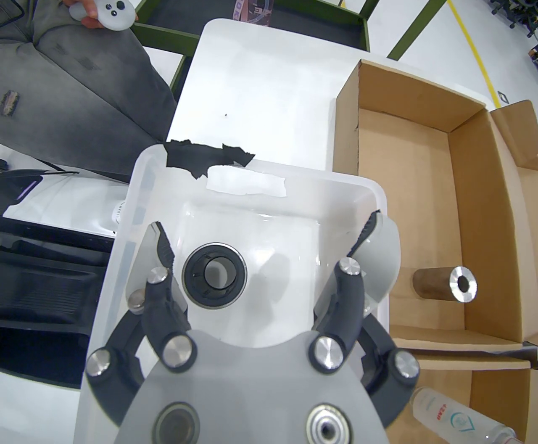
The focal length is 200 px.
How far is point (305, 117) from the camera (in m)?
0.296
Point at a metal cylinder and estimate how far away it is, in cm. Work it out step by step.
Location: (445, 285)
Edge pixels: (443, 267), (445, 300)
Span in pixels = √((445 − 443)² + (300 − 267)²) = 33 px
Real span ≈ 3.6 cm
Depth = focal length × real span ÷ span in pixels = 200 × 3.6 ÷ 33 = 21.8 cm
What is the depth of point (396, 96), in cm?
27.6
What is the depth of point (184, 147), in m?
0.148
